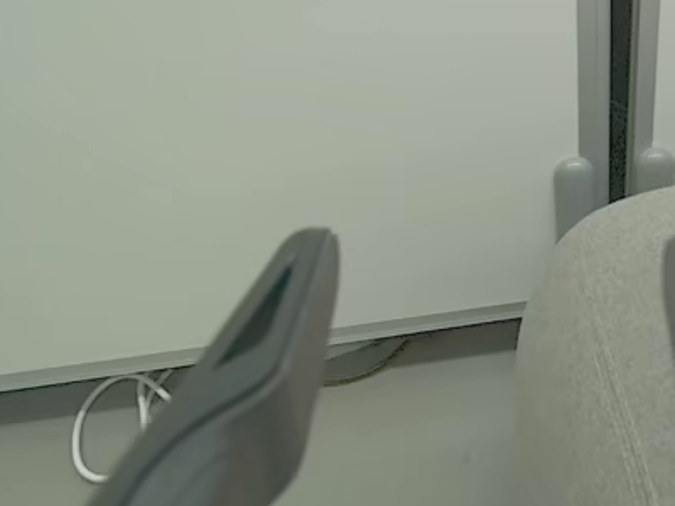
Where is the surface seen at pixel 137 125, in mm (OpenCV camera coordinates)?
(-169, -112, 760)

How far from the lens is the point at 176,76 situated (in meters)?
0.734

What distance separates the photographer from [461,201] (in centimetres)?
79.0

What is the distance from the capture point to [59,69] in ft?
2.413

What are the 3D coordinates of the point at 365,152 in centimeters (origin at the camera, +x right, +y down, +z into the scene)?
(2.6, -9.2, 76.5)

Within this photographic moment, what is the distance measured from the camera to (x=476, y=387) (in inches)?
34.50

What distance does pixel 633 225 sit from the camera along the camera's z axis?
1.523 ft

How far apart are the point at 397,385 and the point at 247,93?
0.356 m

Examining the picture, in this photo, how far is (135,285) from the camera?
2.787 ft

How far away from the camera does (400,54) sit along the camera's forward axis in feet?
2.346

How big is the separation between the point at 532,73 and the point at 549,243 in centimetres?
18.4

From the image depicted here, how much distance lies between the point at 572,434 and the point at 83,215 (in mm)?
556

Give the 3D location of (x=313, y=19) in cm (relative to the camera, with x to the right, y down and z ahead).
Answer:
(-2.0, -19.6, 70.1)

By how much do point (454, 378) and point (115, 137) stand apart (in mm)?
416

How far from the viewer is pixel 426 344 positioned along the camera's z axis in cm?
95.0

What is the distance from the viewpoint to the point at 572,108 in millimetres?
736
